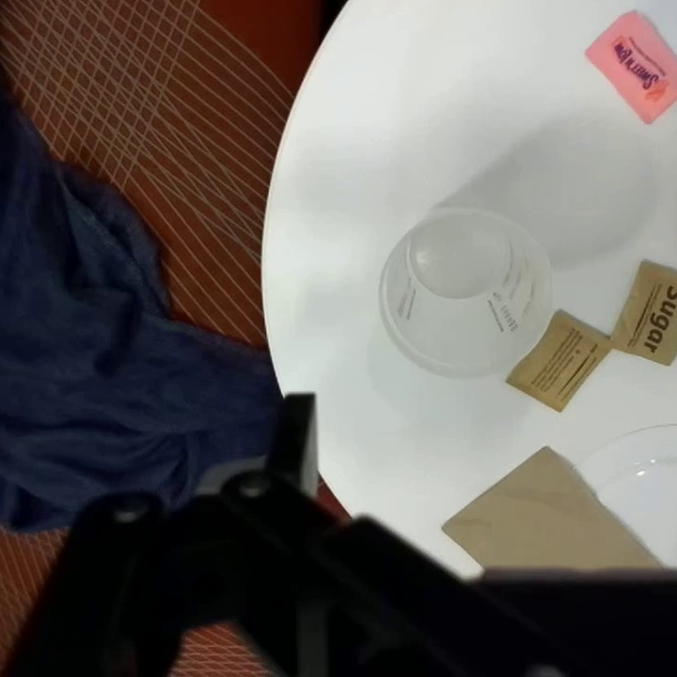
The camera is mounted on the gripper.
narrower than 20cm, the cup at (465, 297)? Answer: yes
